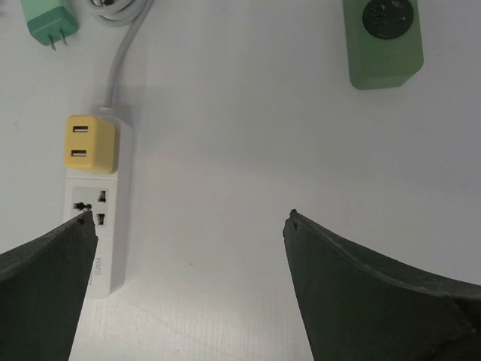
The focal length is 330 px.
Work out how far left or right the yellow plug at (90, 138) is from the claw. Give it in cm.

Left 7.4 centimetres.

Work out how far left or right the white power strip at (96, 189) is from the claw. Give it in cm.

Left 8.2 centimetres.

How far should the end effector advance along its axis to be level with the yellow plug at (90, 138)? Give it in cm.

9.2 centimetres.

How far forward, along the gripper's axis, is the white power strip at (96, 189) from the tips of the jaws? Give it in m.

0.090 metres.

